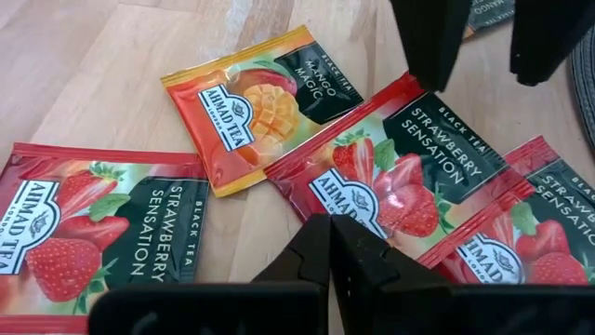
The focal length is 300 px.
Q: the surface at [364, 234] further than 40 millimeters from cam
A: yes
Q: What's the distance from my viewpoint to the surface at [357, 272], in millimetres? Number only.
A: 71
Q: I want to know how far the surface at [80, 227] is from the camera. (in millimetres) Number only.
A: 120
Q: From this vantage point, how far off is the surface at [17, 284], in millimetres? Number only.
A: 110
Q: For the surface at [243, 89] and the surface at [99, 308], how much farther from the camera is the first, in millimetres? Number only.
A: 118
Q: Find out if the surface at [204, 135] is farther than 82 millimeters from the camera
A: yes
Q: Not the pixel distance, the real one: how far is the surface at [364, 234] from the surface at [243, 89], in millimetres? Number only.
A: 102
